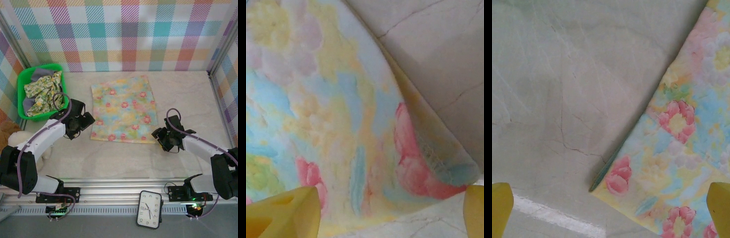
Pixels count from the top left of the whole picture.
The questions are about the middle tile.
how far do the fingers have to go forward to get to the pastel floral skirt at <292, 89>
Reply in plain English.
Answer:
Along the tool axis, the pastel floral skirt at <292, 89> sits beyond the tool tip by 5.2 centimeters.
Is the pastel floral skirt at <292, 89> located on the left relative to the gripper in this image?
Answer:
Yes
